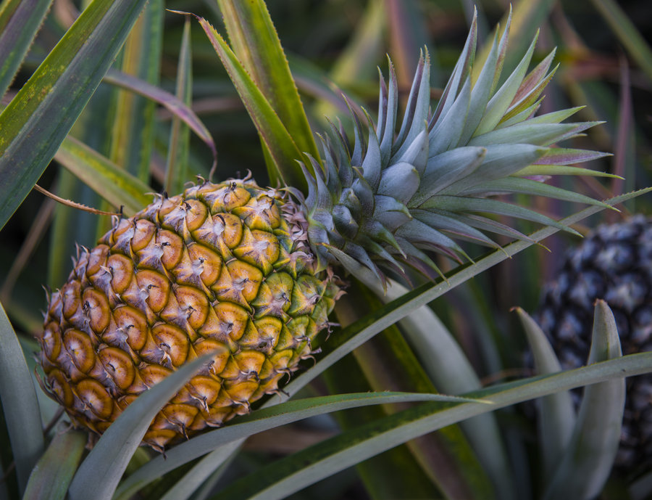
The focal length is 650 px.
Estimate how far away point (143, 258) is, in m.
0.322
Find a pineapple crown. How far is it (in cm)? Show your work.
Location: (440, 167)
Opposite edges: (310, 242), (577, 109)
Apparent size = √((577 - 310)² + (242 - 109)²) = 298 px
Actual size ≈ 15.2 cm
Depth = focal length · actual size / apparent size = 650 · 15.2 / 298 = 33.2 cm
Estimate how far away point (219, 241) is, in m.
0.324
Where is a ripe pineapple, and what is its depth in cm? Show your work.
Location: (295, 249)
Opposite edges: (48, 388), (574, 109)
Apparent size = √((574 - 48)² + (388 - 109)²) = 595 px
Actual size ≈ 29.8 cm
Depth = focal length · actual size / apparent size = 650 · 29.8 / 595 = 32.6 cm
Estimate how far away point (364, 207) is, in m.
0.334
